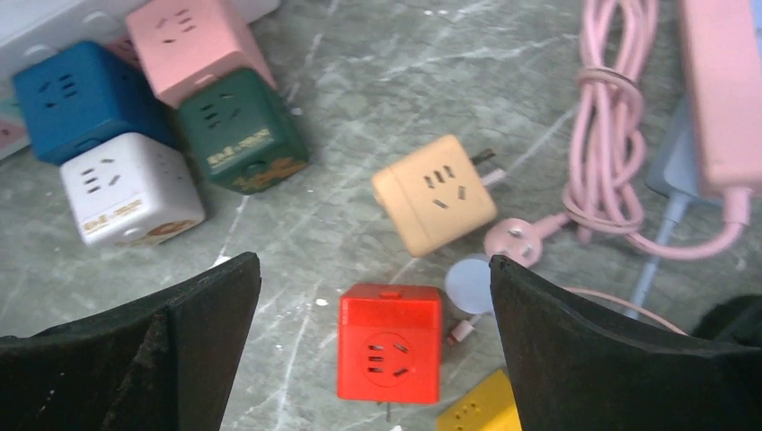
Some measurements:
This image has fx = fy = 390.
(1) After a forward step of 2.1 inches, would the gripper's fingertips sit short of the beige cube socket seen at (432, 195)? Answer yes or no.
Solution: yes
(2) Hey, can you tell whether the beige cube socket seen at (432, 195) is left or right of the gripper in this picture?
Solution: right
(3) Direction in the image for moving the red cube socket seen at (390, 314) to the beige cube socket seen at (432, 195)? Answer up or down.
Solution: up
